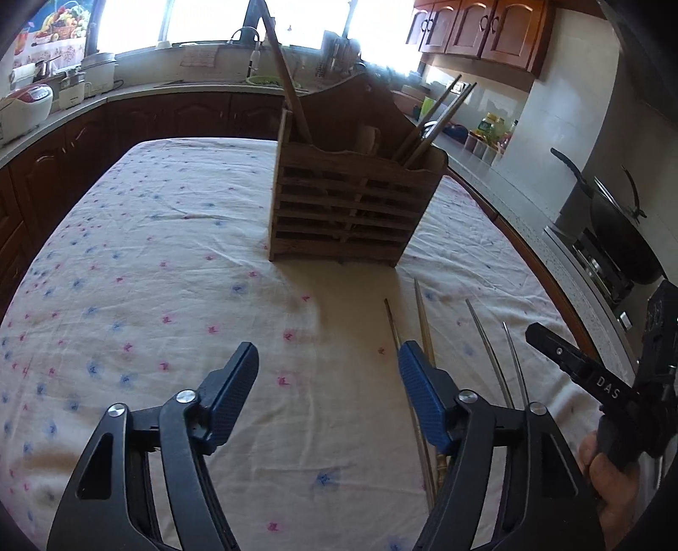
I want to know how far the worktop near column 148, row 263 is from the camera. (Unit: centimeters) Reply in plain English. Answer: The worktop near column 148, row 263 is at a depth of 20 cm.
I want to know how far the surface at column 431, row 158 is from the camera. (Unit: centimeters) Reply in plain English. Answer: The surface at column 431, row 158 is at a depth of 21 cm.
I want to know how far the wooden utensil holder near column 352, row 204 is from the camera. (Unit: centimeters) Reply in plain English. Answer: The wooden utensil holder near column 352, row 204 is at a depth of 22 cm.
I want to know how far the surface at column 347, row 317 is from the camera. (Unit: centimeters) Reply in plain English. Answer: The surface at column 347, row 317 is at a depth of 22 cm.
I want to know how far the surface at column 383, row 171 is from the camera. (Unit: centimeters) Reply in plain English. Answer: The surface at column 383, row 171 is at a depth of 20 cm.
